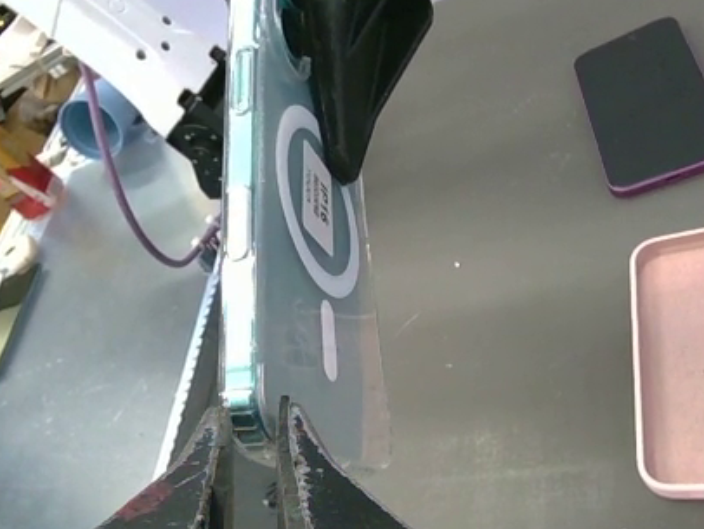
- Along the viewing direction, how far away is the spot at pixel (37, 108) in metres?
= 1.581
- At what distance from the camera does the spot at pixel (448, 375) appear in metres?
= 0.428
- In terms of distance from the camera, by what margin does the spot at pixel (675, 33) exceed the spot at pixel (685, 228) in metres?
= 0.091
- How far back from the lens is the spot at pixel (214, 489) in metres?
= 0.091
